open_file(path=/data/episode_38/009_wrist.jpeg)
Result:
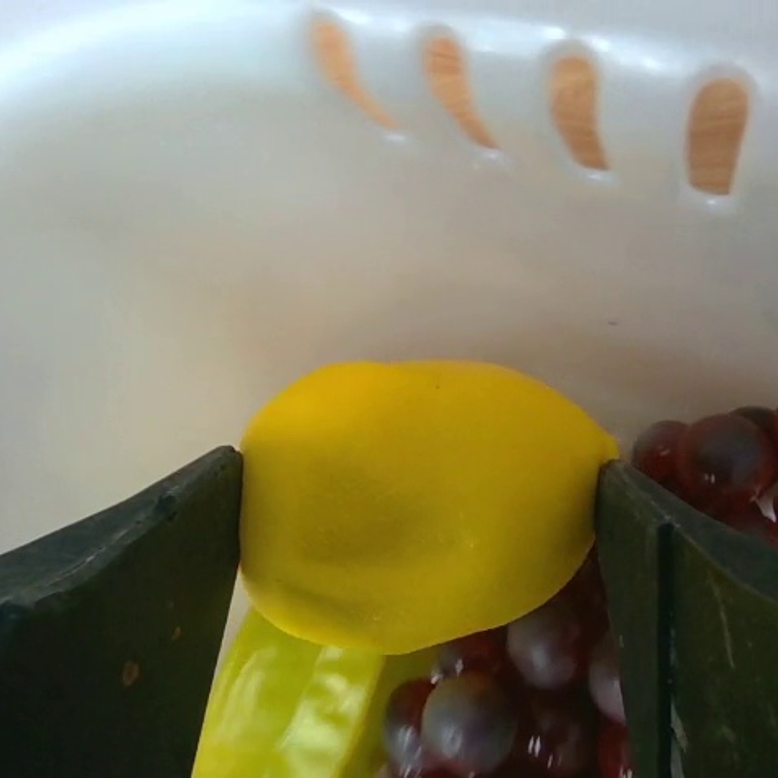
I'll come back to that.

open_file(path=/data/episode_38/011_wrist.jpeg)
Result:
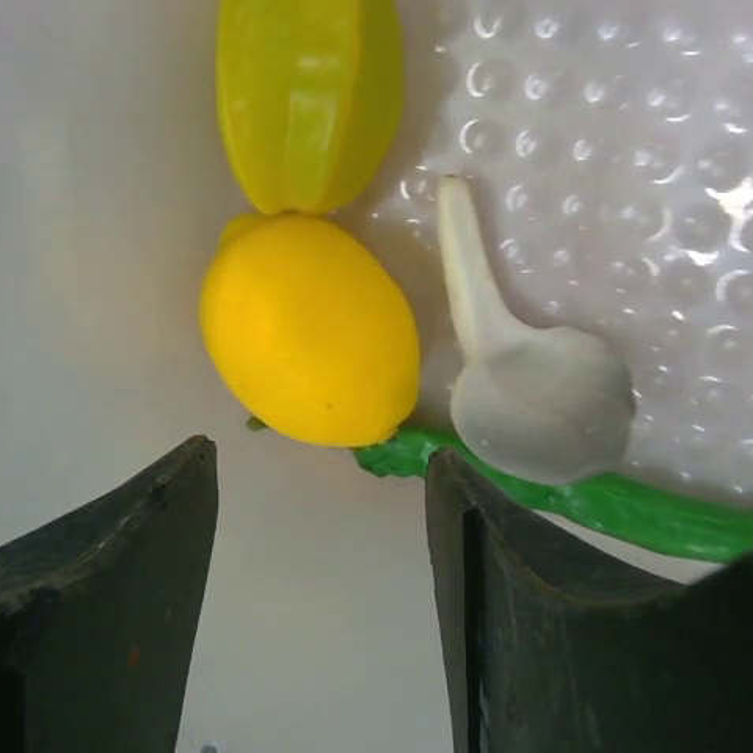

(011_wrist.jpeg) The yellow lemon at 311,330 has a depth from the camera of 20.6 centimetres.
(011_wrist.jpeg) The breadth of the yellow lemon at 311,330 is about 7.3 centimetres.
